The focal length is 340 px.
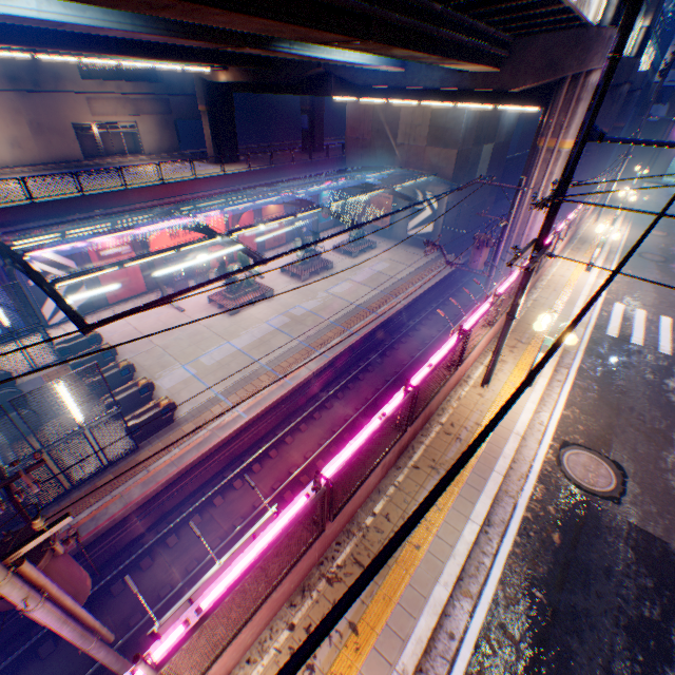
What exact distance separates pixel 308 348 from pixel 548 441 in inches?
559

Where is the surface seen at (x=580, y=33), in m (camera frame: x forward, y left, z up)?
(14.55, -10.48, 13.12)

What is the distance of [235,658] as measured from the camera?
15.2ft

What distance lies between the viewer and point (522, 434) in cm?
830

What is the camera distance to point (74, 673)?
32.2 ft

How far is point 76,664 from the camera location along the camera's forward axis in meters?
9.95

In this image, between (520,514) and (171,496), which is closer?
(520,514)

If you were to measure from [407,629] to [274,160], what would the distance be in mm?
41962

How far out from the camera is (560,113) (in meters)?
16.5

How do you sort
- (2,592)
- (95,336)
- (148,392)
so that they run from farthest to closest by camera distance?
(95,336)
(148,392)
(2,592)

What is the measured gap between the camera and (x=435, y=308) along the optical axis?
2719cm

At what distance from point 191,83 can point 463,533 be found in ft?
170

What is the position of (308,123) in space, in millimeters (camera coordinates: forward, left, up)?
(42188, 3625, 26697)

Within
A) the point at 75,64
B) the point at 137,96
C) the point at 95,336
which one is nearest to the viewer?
the point at 95,336

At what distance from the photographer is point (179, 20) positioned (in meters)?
7.63

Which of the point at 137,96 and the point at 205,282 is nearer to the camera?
the point at 205,282

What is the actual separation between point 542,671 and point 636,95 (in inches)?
1895

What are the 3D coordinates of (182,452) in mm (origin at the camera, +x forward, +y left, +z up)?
(14438, 6610, -4940)

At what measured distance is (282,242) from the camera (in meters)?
33.4

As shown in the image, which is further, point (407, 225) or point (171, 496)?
point (407, 225)

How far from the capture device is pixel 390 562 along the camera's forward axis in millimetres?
5910

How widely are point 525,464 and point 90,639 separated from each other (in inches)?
346

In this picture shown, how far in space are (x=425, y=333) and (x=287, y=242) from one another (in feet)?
58.1
